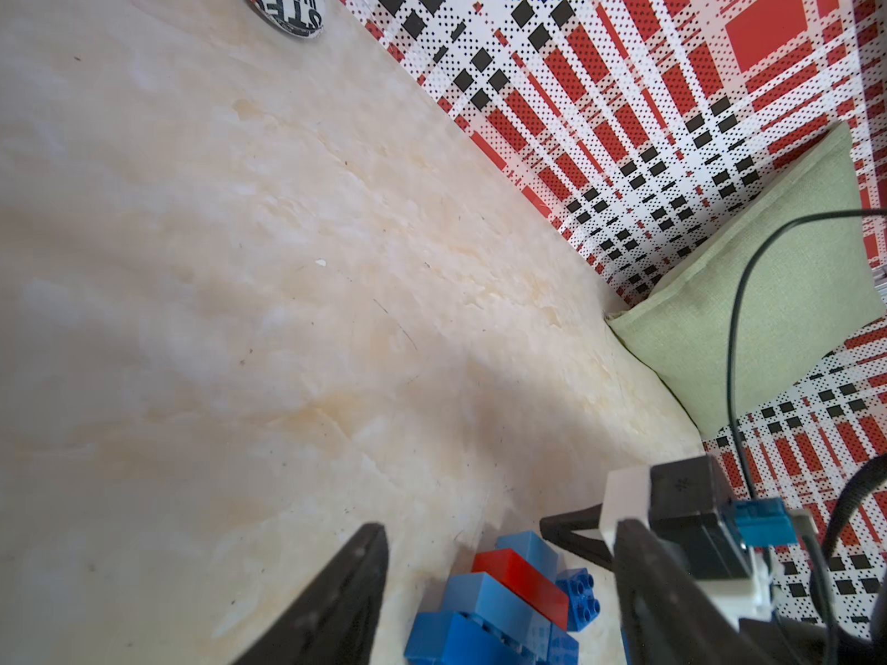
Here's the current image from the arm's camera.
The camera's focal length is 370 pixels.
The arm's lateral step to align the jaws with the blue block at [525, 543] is two centimetres to the right.
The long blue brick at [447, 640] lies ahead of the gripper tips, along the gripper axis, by four centimetres.
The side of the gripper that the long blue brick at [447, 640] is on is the left.
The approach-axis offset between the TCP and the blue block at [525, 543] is ten centimetres.
